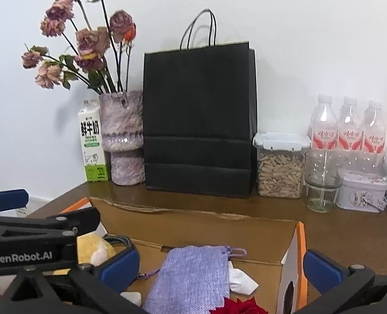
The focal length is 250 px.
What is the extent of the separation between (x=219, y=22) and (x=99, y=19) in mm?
393

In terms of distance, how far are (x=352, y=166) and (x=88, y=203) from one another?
20.75 inches

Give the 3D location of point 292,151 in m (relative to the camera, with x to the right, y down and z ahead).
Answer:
(0.196, -0.014, 0.479)

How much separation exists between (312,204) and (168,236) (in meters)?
0.292

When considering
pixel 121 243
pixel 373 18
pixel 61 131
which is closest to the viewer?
pixel 121 243

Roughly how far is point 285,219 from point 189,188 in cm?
23.0

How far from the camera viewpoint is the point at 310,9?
481 millimetres

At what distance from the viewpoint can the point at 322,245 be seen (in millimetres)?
333

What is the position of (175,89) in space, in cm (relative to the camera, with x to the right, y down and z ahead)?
(-4.0, -14.8, 54.1)

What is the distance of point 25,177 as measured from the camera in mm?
1016

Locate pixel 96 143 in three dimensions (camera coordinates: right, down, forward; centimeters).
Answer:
(-27.0, -4.4, 67.0)

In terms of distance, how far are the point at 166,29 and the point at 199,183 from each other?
1.381 feet

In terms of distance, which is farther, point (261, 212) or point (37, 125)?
point (37, 125)

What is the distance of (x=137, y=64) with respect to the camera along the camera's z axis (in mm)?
674

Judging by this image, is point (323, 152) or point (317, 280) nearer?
point (317, 280)

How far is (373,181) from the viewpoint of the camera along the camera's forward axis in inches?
16.30

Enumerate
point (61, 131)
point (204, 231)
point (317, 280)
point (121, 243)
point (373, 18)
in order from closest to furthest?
1. point (317, 280)
2. point (204, 231)
3. point (121, 243)
4. point (373, 18)
5. point (61, 131)

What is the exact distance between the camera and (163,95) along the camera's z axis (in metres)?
0.554

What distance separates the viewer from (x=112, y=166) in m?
0.659

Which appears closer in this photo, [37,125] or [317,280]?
[317,280]

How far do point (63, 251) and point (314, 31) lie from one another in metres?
0.622

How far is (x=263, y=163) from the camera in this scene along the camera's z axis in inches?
19.93

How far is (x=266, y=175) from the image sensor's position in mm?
511
